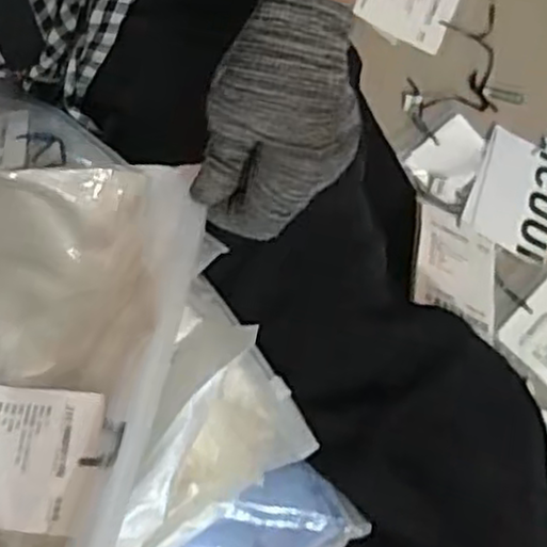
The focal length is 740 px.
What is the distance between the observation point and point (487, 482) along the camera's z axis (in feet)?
1.596

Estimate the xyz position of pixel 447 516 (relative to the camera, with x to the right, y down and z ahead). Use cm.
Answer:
(9.0, 12.8, 45.9)

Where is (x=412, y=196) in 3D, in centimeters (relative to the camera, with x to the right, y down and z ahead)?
(10.6, -6.3, 61.1)

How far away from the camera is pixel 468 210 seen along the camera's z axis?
62.2 centimetres

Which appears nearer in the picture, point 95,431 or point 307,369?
point 95,431

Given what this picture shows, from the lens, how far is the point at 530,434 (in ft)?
1.801

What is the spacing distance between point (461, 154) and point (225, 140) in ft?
1.059

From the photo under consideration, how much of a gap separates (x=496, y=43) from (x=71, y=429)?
51.2 centimetres

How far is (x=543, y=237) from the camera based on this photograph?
2.098 feet

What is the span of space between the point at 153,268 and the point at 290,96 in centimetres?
12.0

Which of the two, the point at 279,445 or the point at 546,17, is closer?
the point at 279,445

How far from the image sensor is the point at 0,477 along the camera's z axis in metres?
0.366

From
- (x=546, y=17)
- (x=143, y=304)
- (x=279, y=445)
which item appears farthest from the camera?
(x=546, y=17)

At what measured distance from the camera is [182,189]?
0.406 m

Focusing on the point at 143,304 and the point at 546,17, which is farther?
the point at 546,17

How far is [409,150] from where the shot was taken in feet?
2.065

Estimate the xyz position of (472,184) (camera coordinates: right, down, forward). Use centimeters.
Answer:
(15.6, -7.4, 63.0)

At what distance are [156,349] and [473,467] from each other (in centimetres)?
21.2

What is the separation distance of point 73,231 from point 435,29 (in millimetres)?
407

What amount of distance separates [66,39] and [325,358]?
27.2 centimetres

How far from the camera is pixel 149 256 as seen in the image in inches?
15.86

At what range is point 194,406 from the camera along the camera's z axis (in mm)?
399

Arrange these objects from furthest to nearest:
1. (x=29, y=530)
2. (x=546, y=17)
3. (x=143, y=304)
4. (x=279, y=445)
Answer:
(x=546, y=17)
(x=279, y=445)
(x=143, y=304)
(x=29, y=530)
